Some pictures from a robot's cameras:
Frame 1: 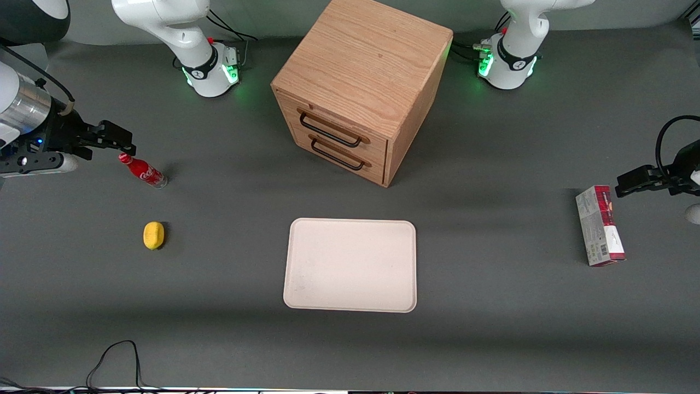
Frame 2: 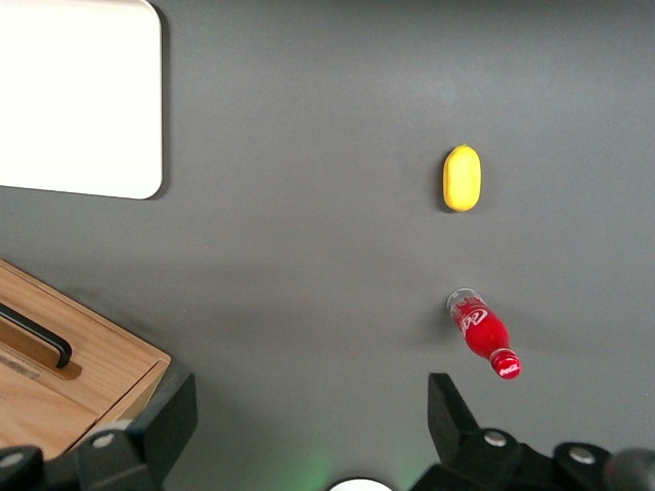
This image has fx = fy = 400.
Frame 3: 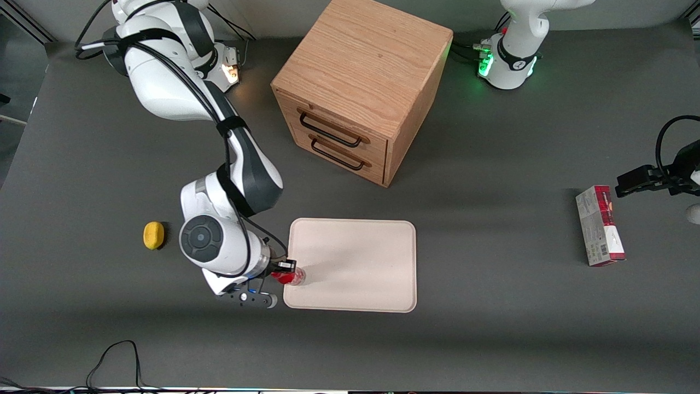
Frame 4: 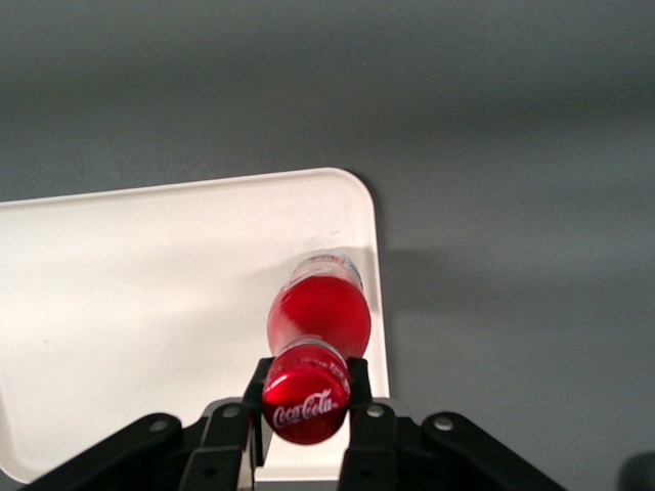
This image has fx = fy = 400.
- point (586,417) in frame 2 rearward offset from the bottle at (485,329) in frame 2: 16.3 centimeters
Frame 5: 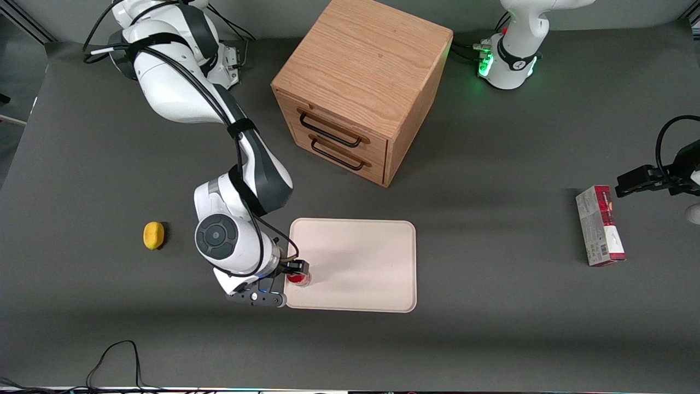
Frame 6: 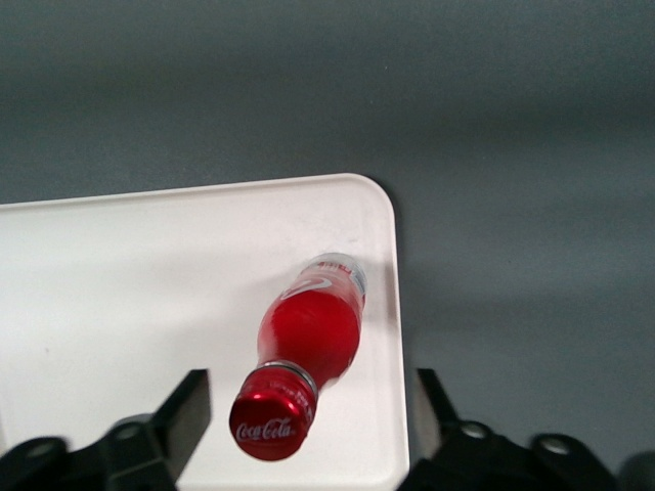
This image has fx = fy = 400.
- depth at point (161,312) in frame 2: 61.6 centimeters
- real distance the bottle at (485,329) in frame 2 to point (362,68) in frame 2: 37.4 centimeters
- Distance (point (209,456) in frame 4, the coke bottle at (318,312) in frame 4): 9.1 centimeters
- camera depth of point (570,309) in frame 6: 29.8 centimeters
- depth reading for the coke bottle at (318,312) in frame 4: 17.1 centimeters
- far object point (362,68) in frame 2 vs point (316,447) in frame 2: Point (316,447) in frame 2
